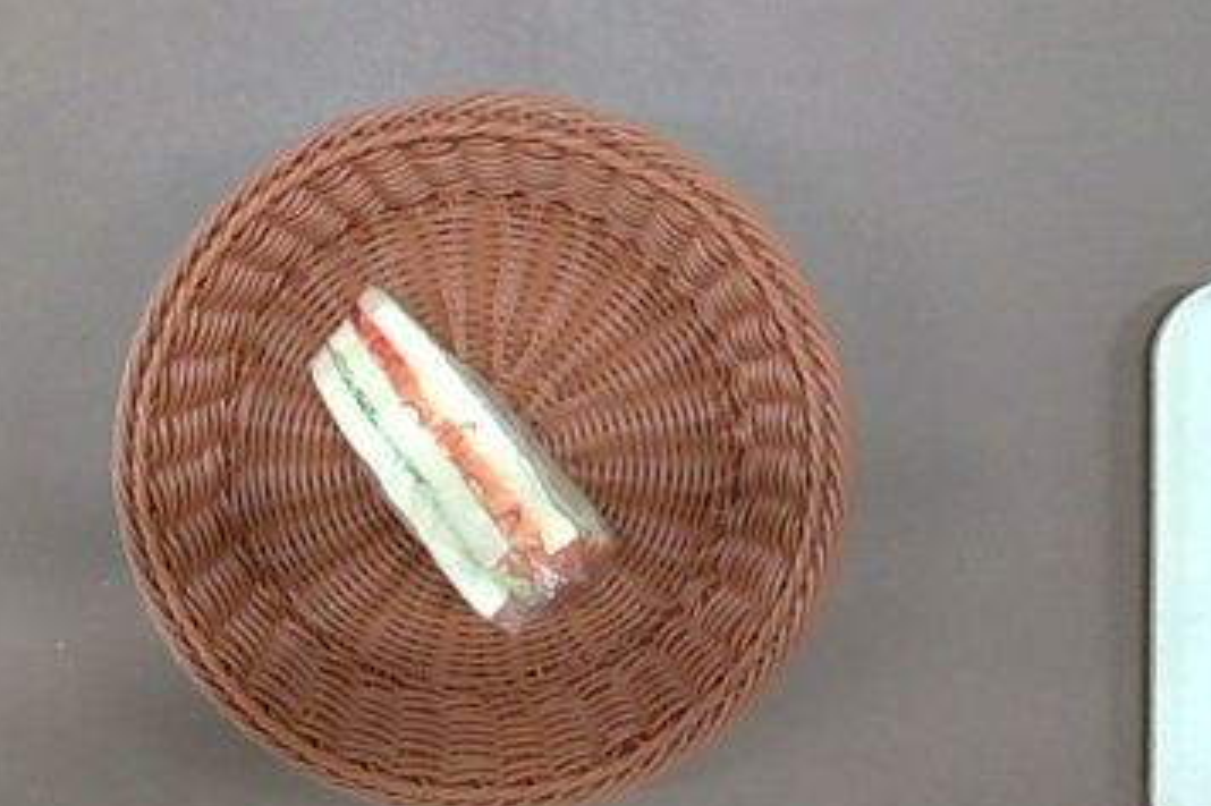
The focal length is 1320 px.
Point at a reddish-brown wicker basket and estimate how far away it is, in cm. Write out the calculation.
Position in the image: (556, 243)
Edges: (226, 712), (740, 197)
Apparent size = √((740 - 226)² + (712 - 197)²) = 728 px
True size ≈ 29.2 cm
Distance = focal length × true size / apparent size = 1320 × 29.2 / 728 = 52.9 cm
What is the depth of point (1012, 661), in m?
0.593
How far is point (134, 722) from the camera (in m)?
0.602
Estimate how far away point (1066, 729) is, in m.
0.598
